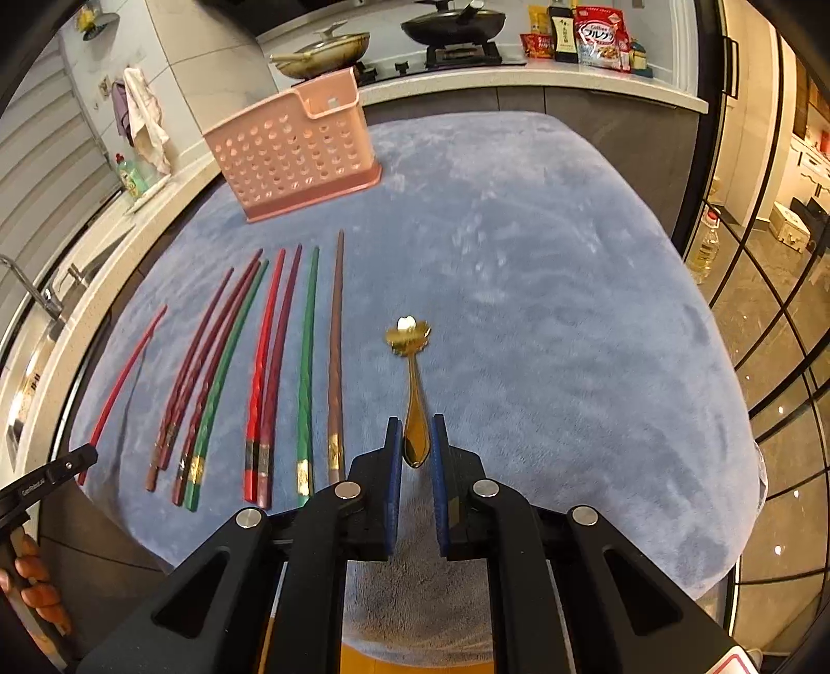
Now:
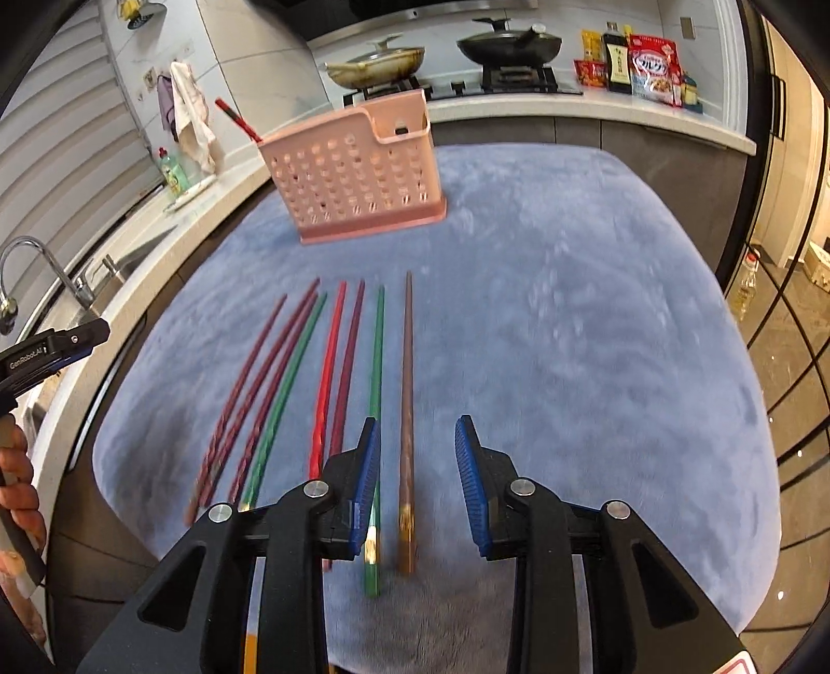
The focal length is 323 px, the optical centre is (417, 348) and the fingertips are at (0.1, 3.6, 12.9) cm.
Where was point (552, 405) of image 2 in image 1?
[475, 330]
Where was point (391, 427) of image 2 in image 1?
[321, 364]
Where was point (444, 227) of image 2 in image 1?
[377, 190]
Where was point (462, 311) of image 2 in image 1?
[389, 257]
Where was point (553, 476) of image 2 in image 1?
[478, 396]
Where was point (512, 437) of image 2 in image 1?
[435, 360]
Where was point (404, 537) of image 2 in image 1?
[333, 466]
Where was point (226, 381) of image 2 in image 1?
[181, 352]
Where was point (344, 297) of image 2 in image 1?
[283, 261]
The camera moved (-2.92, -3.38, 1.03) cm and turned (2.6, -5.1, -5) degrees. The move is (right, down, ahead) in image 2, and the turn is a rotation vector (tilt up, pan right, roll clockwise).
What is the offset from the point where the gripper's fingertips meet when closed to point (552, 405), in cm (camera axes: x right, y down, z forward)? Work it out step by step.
Match in image 1: (475, 330)
Lens distortion: too large to triangulate
Depth ≈ 18.3 cm
Right of the camera ≈ 8.3 cm
Down from the camera ≈ 3.5 cm
From the fingertips = (right, down, depth) − fingertips = (8.3, 3.5, 18.3) − (0.1, 3.6, 12.9) = (8.2, -0.1, 5.4) cm
Would the fingertips close on that exact spot? no
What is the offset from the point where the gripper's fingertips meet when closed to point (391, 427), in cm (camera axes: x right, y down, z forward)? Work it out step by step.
Match in image 1: (321, 364)
Lens distortion: small
Corrected for the turn = (321, 364) rotated by (-2.6, 5.1, 5) degrees = (350, 371)
Disparity in y = 371 − 427 = -56 px
Pixels from centre = 371 − 348 = 23 px
Depth = (focal length × move down − pixels from centre × move ahead) / disparity = (323 × (-3.38) − 23 × 1.03) / (-56) = (-1091.74 − 23.69) / (-56) = -1115.43 / (-56) = 19.9 cm
Right of the camera ≈ -1.6 cm
Down from the camera ≈ 5.0 cm
From the fingertips = (right, down, depth) − fingertips = (-1.6, 5.0, 19.9) − (0.1, 3.6, 12.9) = (-1.7, 1.4, 7.0) cm
Would the fingertips close on that exact spot? no
